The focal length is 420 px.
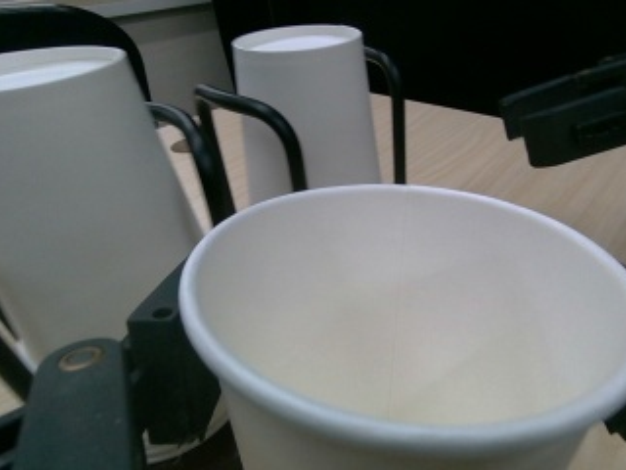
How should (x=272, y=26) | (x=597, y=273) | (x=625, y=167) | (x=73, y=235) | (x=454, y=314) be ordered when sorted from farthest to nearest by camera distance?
(x=272, y=26) → (x=625, y=167) → (x=73, y=235) → (x=454, y=314) → (x=597, y=273)

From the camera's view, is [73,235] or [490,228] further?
[73,235]

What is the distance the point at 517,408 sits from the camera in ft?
0.271

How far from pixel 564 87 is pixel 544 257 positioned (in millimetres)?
164

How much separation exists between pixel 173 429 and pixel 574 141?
0.170m

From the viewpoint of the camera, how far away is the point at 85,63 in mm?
138

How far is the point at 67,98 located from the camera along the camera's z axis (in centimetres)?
10.9

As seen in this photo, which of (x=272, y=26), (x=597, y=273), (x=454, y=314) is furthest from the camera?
(x=272, y=26)

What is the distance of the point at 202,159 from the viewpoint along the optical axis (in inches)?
5.27

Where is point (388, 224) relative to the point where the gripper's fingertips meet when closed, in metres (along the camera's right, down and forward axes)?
(-0.002, -0.009, -0.011)

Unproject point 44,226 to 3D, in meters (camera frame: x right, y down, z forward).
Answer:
(-0.070, -0.002, 0.117)

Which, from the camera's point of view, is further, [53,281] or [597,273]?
[53,281]

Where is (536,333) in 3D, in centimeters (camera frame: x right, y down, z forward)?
(4.6, 2.0, 8.2)

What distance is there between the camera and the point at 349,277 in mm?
102

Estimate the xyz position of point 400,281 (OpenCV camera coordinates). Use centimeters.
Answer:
(2.2, 1.1, 10.4)

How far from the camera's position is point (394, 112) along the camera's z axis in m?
0.196

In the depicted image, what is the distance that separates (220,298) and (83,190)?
0.062 meters

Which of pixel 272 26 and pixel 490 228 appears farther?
pixel 272 26

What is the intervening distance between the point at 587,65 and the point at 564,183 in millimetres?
706

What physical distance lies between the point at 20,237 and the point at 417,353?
0.108m

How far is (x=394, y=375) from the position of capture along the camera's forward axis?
0.356ft

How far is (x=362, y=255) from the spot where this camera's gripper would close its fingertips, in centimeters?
1.2

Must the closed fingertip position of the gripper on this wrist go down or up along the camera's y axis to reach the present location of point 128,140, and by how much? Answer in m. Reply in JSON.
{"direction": "up", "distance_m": 0.033}

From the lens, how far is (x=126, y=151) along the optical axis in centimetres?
12.3

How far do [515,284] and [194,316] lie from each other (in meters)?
0.066

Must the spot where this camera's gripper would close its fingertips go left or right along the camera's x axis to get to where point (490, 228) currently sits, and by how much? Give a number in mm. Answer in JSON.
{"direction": "right", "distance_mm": 19}

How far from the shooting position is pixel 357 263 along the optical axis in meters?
0.102
